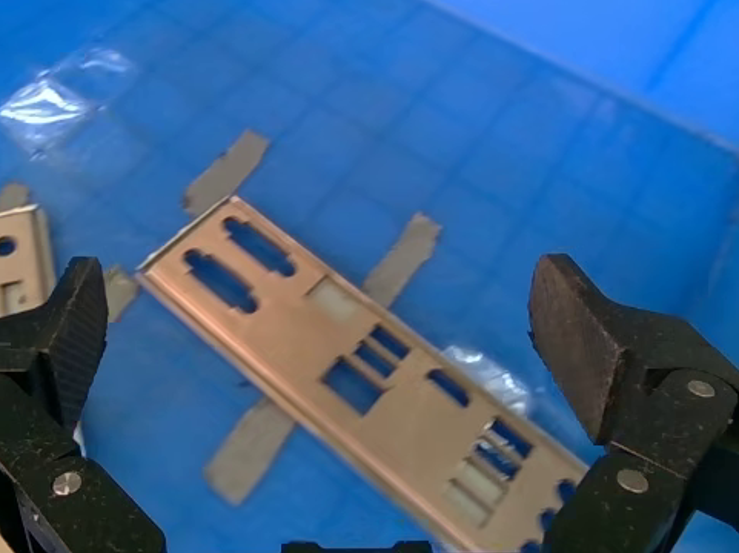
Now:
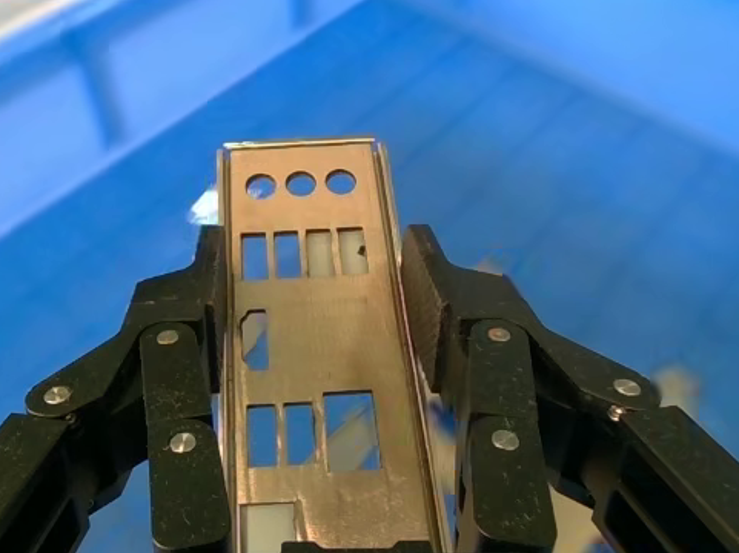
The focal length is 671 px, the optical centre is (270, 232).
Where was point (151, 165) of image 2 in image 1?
out of view
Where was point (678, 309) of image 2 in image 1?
[434, 165]
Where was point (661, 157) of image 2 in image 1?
[431, 36]
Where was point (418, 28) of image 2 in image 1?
out of view
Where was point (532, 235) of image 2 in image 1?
[306, 107]
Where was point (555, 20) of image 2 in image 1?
out of view
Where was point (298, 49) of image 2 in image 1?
out of view
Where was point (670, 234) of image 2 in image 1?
[433, 101]
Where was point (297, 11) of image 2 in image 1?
out of view
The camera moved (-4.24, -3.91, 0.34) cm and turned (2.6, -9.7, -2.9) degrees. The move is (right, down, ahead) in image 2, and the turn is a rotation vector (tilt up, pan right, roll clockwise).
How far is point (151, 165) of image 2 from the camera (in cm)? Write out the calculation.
Match in image 1: out of view, so can't triangulate
Depth by eye ≈ 31.0 cm
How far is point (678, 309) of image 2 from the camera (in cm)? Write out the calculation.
Match in image 1: (434, 165)
Lens distortion: small
With the camera's turn undone = (434, 165) rotated by (-2.6, 9.7, 2.9) degrees = (563, 204)
Parallax in x = 563 − 678 = -115 px
Pixels from centre = 563 − 270 = 293 px
Depth = (focal length × move right − pixels from centre × move ahead) / parallax = (671 × (-4.24) − 293 × 0.34) / (-115) = (-2845.04 − 99.62) / (-115) = -2944.66 / (-115) = 25.6 cm
